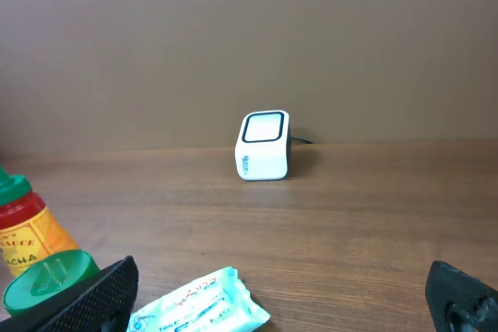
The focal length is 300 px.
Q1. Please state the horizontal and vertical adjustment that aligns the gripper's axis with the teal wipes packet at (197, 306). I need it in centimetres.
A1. Left 7.8 centimetres, down 15.9 centimetres

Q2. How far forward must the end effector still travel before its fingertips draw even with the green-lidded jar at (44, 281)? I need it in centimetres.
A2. 11.1 centimetres

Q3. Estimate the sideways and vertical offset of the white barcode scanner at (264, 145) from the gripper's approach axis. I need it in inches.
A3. Left 1.3 inches, down 4.2 inches

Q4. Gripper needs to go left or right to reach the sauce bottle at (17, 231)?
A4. Left

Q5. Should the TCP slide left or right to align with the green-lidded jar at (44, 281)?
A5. Left

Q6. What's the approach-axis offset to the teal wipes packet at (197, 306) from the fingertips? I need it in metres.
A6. 0.121 metres

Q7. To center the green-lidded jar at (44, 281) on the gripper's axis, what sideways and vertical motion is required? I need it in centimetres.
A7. Left 19.9 centimetres, down 12.0 centimetres

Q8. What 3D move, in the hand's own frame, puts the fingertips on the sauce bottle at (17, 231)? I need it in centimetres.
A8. Left 24.4 centimetres, down 9.7 centimetres, forward 14.9 centimetres

